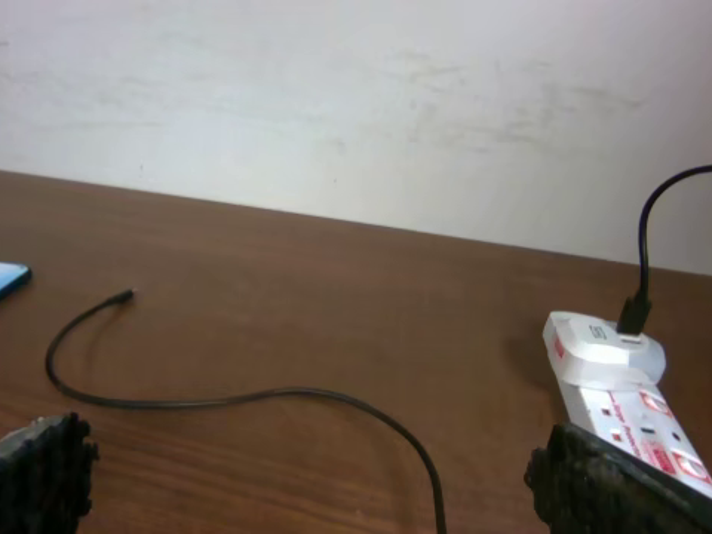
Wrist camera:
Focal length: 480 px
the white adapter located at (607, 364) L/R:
right
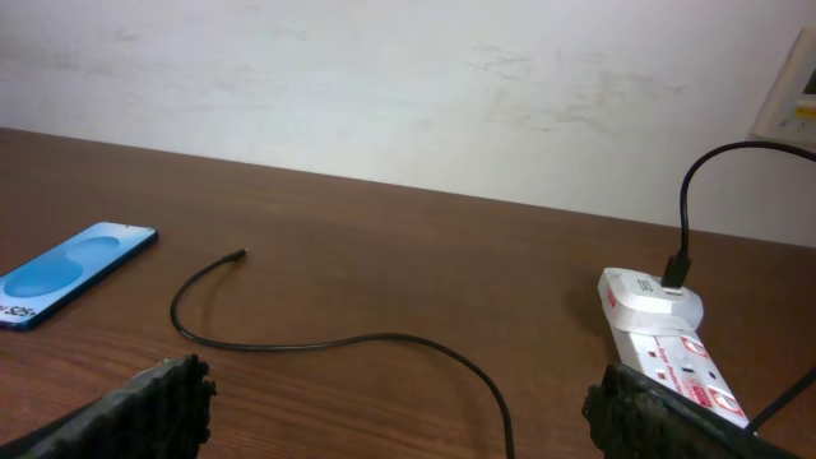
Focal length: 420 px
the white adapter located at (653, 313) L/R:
right
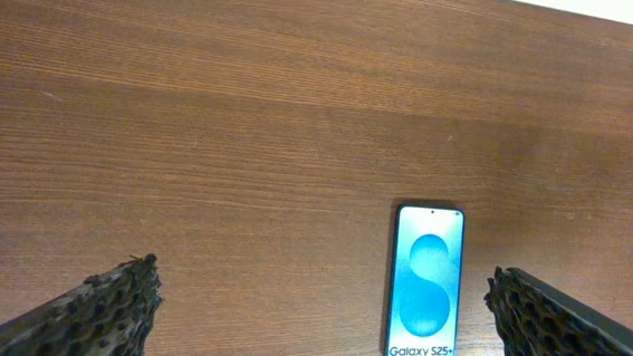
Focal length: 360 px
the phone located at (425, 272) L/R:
right
